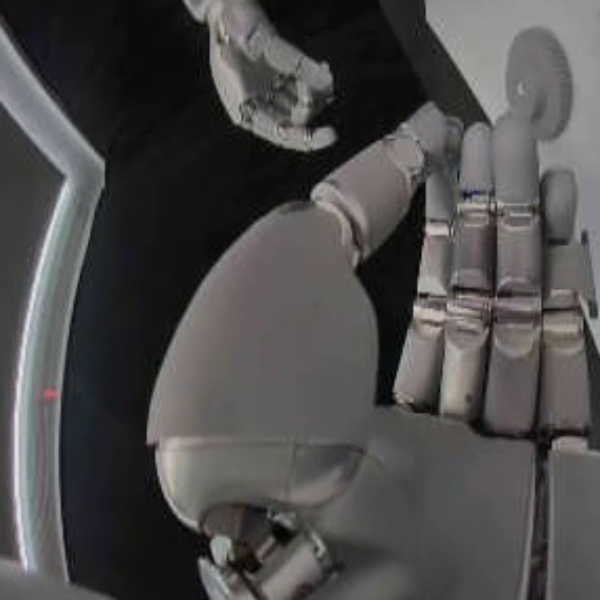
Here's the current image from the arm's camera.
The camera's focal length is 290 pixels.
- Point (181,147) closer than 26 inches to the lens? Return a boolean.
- false
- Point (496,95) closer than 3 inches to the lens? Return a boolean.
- false
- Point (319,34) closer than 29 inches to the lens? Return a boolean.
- false
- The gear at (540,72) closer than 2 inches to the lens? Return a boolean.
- false
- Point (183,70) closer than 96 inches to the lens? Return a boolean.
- true
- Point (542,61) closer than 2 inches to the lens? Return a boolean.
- false
